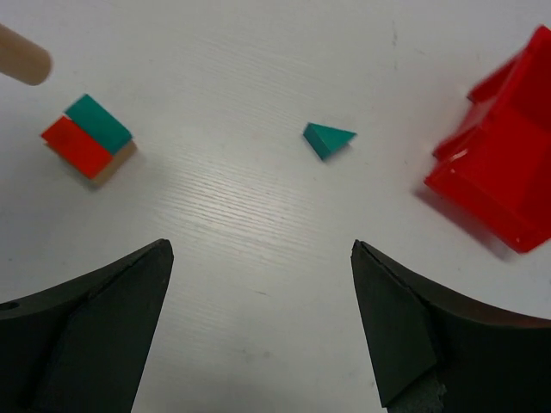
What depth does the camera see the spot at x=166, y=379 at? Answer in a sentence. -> In camera coordinates, the spot at x=166, y=379 has a depth of 277mm.
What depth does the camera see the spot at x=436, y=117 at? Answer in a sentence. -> In camera coordinates, the spot at x=436, y=117 has a depth of 368mm.
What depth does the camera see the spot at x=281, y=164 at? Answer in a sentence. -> In camera coordinates, the spot at x=281, y=164 has a depth of 331mm.
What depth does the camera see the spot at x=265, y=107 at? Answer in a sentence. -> In camera coordinates, the spot at x=265, y=107 has a depth of 341mm.
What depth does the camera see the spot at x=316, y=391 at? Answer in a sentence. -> In camera coordinates, the spot at x=316, y=391 has a depth of 293mm.
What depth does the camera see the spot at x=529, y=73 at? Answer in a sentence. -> In camera coordinates, the spot at x=529, y=73 has a depth of 359mm.
